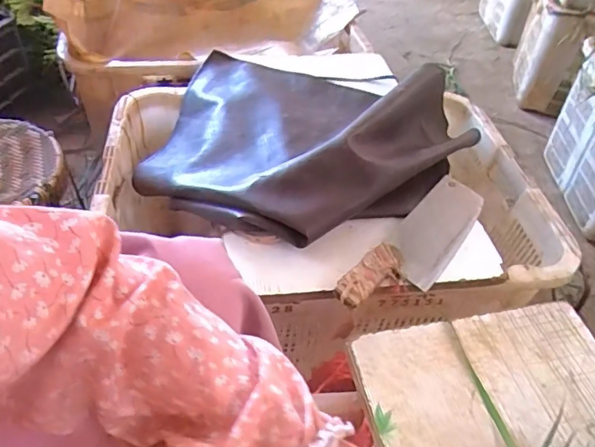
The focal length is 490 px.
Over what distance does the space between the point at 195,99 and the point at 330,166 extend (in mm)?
375

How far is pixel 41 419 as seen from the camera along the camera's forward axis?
311 mm

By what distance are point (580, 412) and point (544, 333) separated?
9.5cm

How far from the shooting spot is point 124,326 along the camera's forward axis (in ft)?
1.003

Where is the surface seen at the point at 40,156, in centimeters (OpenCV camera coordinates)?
(-46.8, -12.3, 89.1)

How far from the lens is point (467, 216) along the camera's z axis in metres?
0.706

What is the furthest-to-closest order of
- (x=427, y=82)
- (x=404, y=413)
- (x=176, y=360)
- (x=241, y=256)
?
(x=427, y=82) → (x=241, y=256) → (x=404, y=413) → (x=176, y=360)

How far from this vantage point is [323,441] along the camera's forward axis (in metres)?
0.298

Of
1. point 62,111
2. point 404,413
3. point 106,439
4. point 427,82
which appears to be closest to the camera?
point 106,439

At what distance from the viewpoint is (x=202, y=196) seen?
2.124ft

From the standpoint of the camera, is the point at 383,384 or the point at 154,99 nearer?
the point at 383,384

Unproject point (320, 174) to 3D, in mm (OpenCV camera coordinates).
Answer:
(30, -62, 626)

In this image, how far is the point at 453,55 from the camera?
91.41 inches

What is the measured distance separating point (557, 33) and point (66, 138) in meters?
1.670

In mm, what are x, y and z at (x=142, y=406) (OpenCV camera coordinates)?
(-106, 124, 332)

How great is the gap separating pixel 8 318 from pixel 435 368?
0.422m

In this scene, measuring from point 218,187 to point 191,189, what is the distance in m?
0.044

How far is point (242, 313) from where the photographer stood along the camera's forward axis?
42.9 cm

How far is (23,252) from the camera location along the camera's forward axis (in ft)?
0.887

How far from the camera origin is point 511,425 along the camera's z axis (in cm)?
49.6

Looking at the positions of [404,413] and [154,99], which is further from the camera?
[154,99]

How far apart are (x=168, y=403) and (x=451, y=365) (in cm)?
33.3

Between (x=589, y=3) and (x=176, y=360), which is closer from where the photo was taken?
(x=176, y=360)
